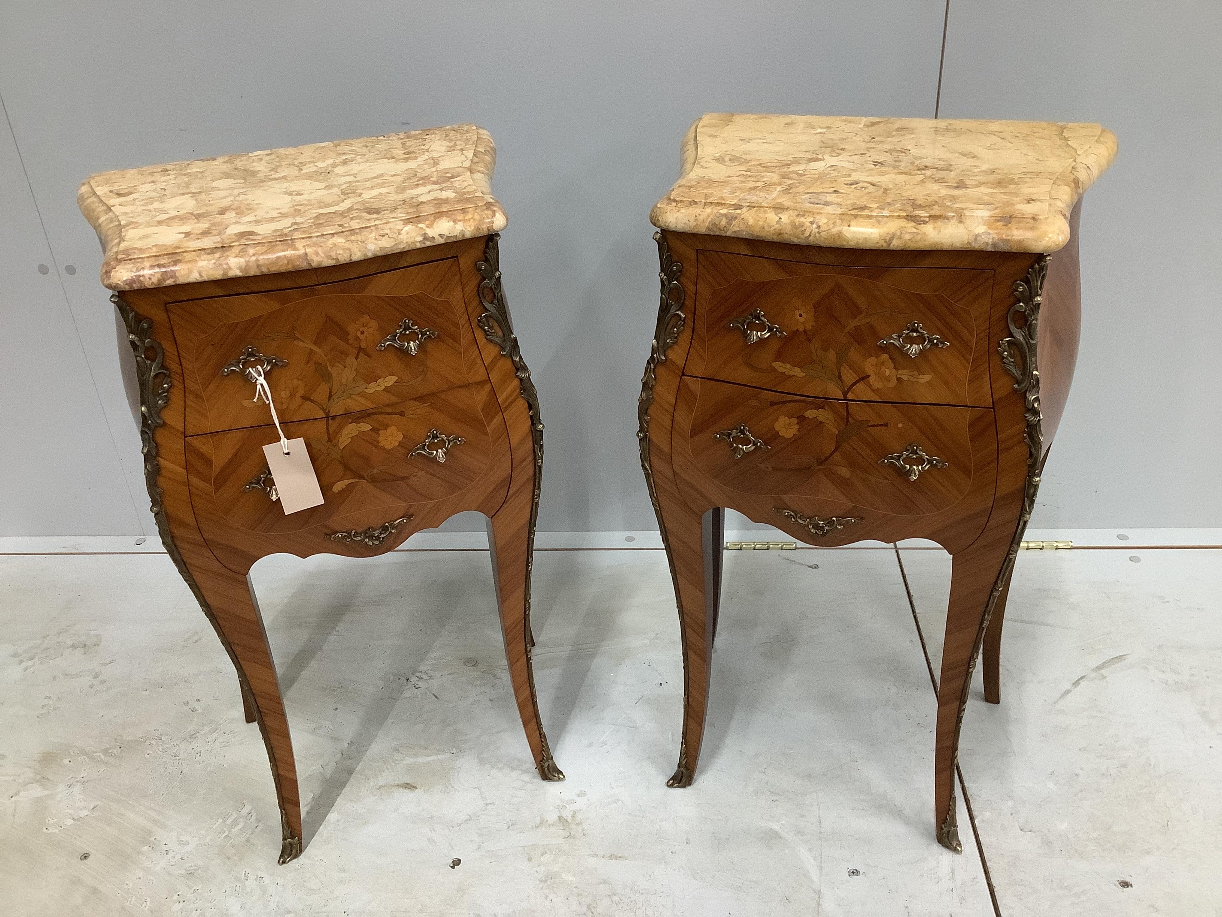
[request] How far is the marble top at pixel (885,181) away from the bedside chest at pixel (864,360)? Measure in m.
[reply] 0.17 meters
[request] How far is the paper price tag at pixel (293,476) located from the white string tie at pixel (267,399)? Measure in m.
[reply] 0.08 meters
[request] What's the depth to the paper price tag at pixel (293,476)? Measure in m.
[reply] 1.28 meters
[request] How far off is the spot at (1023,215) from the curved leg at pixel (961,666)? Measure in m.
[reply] 0.52 meters
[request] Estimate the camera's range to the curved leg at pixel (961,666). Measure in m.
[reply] 1.40 meters
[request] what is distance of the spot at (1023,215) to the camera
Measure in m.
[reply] 1.13 meters
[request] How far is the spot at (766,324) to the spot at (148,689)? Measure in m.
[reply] 1.08 meters
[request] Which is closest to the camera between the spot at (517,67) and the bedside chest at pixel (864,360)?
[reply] The bedside chest at pixel (864,360)
